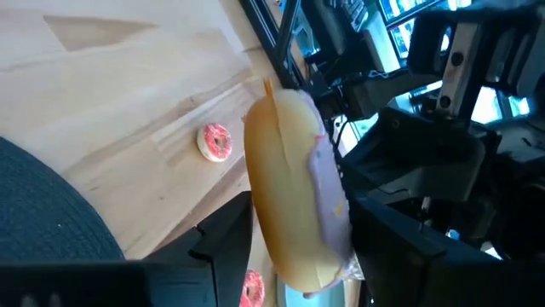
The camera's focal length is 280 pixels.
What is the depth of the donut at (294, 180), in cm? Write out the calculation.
Actual size ≈ 3.0 cm
Edge pixels: (252, 197), (338, 173)
Size in pixels = √((338 − 252)² + (197 − 173)²) = 89 px
Depth = focal length × actual size / size in pixels = 280 × 3.0 / 89 = 9.4 cm
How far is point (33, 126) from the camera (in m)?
0.201
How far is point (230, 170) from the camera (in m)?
0.363
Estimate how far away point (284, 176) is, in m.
0.086
